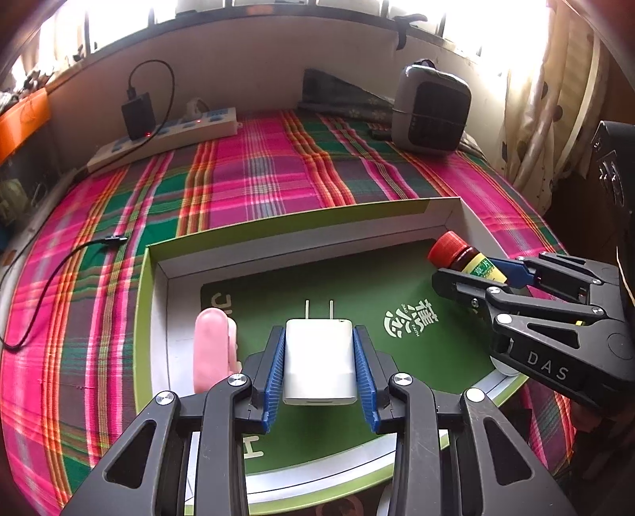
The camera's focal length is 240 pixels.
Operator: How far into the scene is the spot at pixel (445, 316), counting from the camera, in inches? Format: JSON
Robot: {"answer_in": 5.9}
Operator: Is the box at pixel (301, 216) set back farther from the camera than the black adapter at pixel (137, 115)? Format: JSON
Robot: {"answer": false}
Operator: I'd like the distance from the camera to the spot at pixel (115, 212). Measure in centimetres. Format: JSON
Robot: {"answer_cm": 19.1}
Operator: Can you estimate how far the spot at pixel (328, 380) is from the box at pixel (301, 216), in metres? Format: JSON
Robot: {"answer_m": 0.095}
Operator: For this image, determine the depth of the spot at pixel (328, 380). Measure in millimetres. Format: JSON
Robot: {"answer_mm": 99}
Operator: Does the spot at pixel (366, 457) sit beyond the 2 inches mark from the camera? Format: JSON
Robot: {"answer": true}
